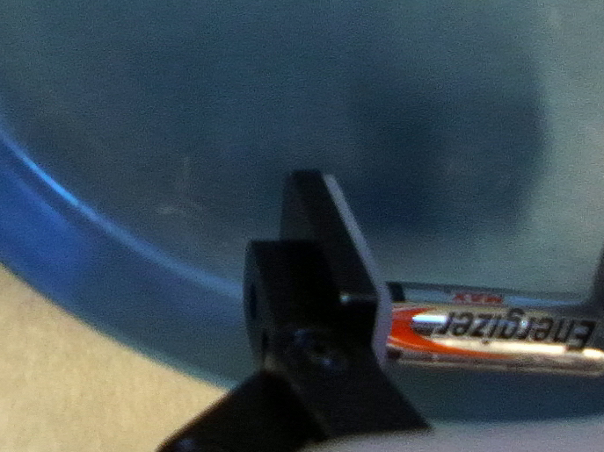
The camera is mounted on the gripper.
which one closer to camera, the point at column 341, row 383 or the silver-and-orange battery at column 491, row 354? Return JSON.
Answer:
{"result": "point at column 341, row 383"}
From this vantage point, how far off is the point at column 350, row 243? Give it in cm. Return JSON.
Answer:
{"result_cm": 13.4}
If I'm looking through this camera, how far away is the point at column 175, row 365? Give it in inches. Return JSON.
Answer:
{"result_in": 6.8}
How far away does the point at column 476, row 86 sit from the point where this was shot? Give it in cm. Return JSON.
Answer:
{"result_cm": 18.0}
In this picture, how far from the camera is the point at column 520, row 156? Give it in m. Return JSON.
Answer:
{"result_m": 0.187}
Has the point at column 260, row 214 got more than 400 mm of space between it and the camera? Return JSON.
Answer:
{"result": false}
